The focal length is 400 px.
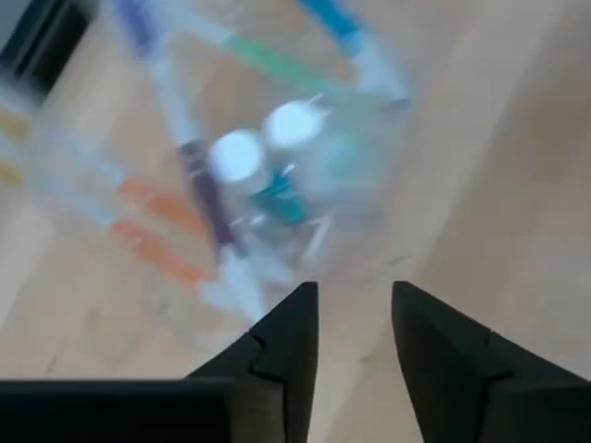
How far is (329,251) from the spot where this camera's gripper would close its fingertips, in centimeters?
14.1

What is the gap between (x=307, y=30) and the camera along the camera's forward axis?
27.1 centimetres

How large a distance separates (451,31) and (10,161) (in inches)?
12.94

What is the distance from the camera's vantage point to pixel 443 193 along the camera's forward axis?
0.784 ft

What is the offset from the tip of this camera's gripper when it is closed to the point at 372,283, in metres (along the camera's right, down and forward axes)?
(0.031, 0.018, 0.133)

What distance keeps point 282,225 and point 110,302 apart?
5.19 inches

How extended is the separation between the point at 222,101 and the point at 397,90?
118mm

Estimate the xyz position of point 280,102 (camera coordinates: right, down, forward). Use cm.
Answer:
(-1.0, -7.9, 26.9)

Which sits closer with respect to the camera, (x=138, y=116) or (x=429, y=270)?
(x=429, y=270)

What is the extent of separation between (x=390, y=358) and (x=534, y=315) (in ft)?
0.283

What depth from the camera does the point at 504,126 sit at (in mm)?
235

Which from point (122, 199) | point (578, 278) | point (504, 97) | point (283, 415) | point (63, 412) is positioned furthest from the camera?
point (122, 199)

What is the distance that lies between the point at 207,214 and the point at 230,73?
100 mm

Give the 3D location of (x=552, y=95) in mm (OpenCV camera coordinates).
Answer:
(155, -76, 231)

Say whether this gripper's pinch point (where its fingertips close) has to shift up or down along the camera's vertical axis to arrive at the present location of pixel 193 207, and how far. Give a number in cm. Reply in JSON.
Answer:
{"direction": "up", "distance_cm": 3.0}

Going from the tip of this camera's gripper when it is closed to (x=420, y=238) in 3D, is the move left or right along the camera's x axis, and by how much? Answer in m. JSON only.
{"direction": "right", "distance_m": 0.060}

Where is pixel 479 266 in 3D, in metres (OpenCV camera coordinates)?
(0.109, 0.027, 0.230)

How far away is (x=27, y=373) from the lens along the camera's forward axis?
0.287 metres

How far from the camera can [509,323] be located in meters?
0.222

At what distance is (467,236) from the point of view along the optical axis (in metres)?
0.233

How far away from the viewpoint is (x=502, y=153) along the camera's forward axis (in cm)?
23.4

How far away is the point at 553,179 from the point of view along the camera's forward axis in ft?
0.742

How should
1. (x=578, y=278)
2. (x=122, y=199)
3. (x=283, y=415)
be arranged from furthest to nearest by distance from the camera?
1. (x=122, y=199)
2. (x=578, y=278)
3. (x=283, y=415)

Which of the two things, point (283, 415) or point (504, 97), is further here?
point (504, 97)

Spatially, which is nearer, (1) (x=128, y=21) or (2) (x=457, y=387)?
(2) (x=457, y=387)

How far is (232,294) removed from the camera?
26.0 centimetres

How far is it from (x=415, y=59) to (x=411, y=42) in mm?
12
